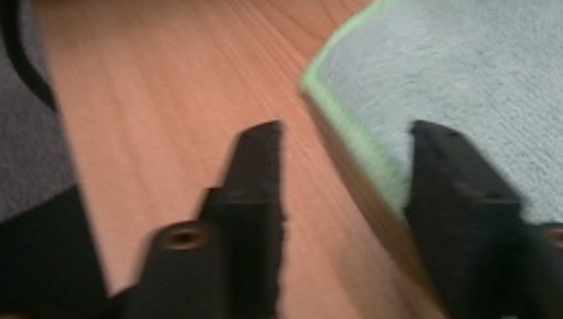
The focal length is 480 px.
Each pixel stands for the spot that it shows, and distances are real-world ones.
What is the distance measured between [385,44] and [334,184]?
0.180 feet

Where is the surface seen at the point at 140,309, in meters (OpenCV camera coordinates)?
(-0.017, 0.018, 0.058)

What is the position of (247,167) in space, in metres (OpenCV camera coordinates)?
(-0.006, 0.001, 0.084)

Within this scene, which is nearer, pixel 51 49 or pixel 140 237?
pixel 140 237

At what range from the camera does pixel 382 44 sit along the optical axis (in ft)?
0.52

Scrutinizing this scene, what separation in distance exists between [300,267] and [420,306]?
32mm

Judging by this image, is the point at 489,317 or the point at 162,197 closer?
the point at 489,317

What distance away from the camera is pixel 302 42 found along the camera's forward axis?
0.17 meters

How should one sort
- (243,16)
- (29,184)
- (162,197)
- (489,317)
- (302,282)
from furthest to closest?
(29,184) > (243,16) > (162,197) > (302,282) > (489,317)

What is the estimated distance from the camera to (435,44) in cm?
15.4

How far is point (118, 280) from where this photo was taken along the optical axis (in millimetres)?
127

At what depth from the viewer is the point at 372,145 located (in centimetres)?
13.9

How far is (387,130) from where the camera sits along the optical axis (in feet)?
0.44

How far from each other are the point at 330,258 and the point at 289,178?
0.03m

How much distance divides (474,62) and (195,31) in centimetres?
10.6

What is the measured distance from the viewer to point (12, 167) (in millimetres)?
1093

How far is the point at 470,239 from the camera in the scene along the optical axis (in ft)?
0.24

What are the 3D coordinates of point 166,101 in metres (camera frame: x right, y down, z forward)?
(-0.041, -0.021, 0.171)

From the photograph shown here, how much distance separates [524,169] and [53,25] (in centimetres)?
19.9

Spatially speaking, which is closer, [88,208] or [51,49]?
[88,208]

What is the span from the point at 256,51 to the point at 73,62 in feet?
0.26

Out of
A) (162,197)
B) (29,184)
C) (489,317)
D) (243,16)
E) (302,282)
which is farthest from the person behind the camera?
(29,184)

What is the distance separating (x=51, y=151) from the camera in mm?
1090
